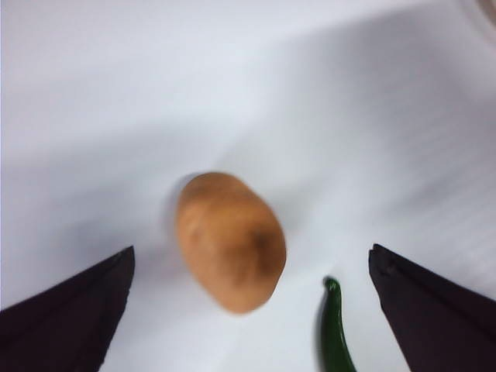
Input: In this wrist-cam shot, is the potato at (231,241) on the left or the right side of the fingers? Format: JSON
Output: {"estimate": "left"}
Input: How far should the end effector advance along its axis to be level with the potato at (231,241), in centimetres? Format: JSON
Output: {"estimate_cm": 6.4}
